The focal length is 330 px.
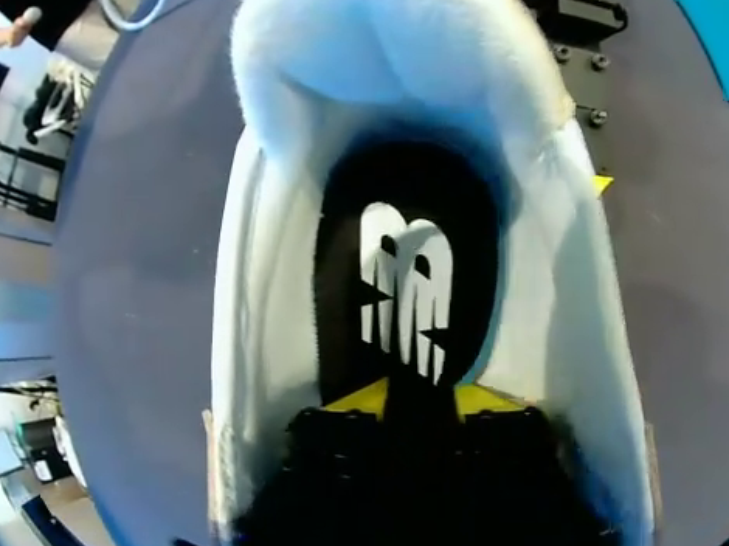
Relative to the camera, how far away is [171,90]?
0.200 meters

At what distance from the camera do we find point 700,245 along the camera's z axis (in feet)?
0.326

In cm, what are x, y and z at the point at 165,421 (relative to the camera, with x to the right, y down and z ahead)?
(-14.3, 10.1, 17.9)

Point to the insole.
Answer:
(410, 266)

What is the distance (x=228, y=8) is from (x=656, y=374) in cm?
39.5

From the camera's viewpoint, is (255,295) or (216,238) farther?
(216,238)

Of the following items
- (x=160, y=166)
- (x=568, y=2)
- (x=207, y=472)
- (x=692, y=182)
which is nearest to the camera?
(x=568, y=2)

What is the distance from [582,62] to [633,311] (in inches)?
4.34

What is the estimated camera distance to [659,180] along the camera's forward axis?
0.356 ft

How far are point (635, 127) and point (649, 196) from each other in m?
0.039

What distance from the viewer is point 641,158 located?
0.112m

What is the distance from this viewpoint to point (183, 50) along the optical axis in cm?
20.5

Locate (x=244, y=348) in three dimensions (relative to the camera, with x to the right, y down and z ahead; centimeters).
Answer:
(-2.8, 1.7, 6.9)

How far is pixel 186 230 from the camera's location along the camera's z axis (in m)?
0.178

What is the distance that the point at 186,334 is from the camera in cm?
17.4

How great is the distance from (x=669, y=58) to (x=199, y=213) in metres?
0.315

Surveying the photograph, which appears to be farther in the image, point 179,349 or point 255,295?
point 179,349

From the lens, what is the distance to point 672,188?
106 millimetres
